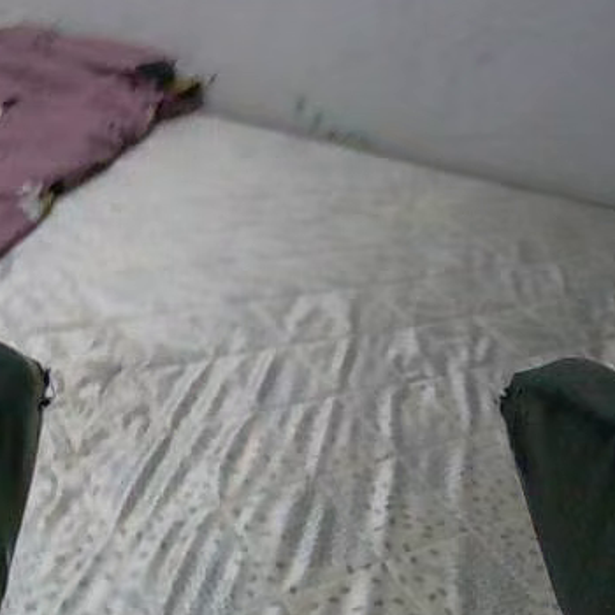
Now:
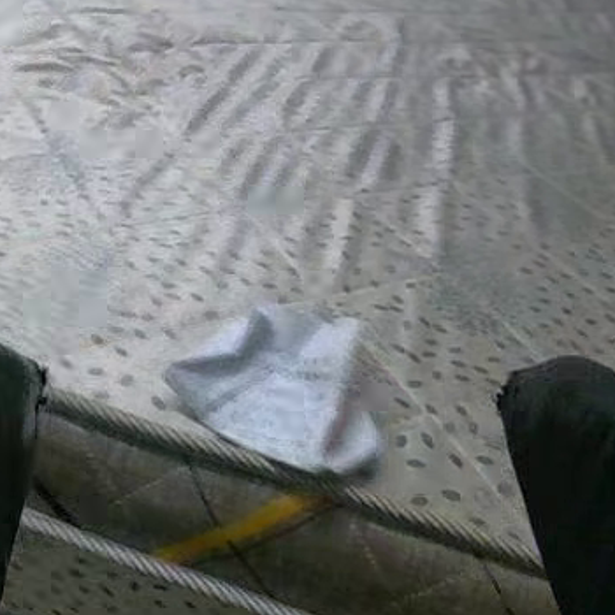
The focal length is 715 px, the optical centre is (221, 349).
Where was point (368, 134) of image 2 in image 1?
[305, 495]
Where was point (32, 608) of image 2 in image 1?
out of view
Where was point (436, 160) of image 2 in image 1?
[372, 527]
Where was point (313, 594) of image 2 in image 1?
out of view
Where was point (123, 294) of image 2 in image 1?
out of view
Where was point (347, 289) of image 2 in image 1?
out of view
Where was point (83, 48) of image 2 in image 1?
hidden
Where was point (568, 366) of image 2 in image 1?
on the gripper
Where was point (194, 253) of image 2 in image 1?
out of view
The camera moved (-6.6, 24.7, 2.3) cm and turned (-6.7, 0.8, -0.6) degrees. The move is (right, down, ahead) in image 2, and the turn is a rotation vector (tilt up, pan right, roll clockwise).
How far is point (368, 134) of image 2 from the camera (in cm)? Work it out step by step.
In image 1: (305, 495)
Lens distortion: small
With the camera's turn undone = (305, 495) rotated by (6.7, -0.8, 0.6) degrees = (292, 410)
Shift in y = 410 - 134 = 276 px
Pixels from centre = 410 - 349 = 61 px
Depth = (focal length * move down - pixels from centre * move ahead) / shift = (715 * 24.7 - 61 * 2.3) / 276 = (17660.5 - 140.3) / 276 = 17520.2 / 276 = 63.5 cm
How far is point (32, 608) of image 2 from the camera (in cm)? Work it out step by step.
In image 1: out of view, so can't triangulate
Depth by eye ~ 44.1 cm
